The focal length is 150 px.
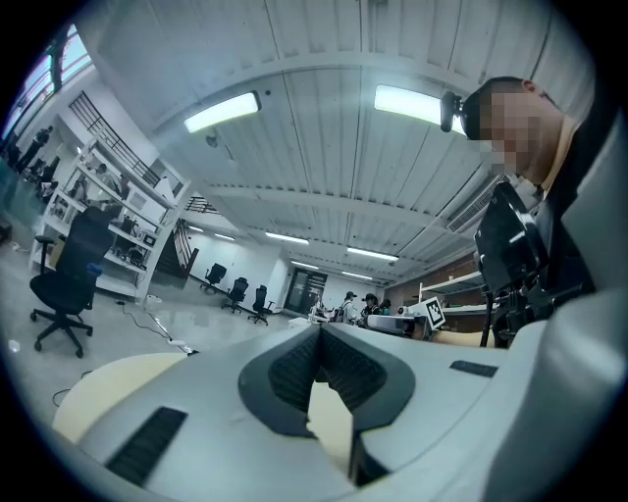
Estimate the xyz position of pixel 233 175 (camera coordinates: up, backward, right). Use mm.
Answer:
(1430, -2463, -1608)

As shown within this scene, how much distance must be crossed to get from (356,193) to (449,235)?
6.861 ft

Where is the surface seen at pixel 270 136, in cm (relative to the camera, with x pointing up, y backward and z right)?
(145.1, -159.8, -59.6)

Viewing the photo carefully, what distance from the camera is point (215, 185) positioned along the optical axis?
2913 mm

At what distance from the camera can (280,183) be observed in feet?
8.068

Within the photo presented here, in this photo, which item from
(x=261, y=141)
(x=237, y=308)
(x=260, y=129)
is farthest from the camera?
(x=237, y=308)

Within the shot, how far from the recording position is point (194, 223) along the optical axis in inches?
192.52

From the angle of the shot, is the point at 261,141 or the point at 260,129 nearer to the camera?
the point at 260,129

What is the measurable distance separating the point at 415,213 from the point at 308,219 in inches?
85.53

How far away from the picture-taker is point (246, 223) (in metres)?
4.491

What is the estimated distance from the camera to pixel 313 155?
5.790 feet

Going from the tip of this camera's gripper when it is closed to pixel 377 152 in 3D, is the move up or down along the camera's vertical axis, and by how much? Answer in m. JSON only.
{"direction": "up", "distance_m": 1.177}

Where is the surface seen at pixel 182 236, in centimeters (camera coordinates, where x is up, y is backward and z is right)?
(51.5, -494.0, -562.4)

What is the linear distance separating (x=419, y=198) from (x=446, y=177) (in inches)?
20.36

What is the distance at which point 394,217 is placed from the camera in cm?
219.4

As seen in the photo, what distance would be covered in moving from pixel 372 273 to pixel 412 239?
7.167ft

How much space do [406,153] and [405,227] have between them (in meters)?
1.622

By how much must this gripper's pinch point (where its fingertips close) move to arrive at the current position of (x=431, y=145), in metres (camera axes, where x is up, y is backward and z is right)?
(1.152, -1.033, 1.204)

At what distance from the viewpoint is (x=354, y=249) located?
337.3 centimetres

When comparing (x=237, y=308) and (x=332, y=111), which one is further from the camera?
(x=237, y=308)

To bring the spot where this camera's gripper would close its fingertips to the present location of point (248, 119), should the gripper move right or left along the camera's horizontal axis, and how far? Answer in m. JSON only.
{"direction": "left", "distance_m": 0.838}

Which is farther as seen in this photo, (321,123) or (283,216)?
(283,216)

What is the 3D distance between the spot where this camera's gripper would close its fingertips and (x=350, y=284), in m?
5.171

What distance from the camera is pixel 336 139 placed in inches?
58.00

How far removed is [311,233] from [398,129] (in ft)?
10.413

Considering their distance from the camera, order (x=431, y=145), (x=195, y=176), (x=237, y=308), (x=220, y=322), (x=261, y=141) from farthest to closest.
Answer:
(x=237, y=308) → (x=220, y=322) → (x=195, y=176) → (x=261, y=141) → (x=431, y=145)

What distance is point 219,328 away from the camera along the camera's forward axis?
102.83 inches
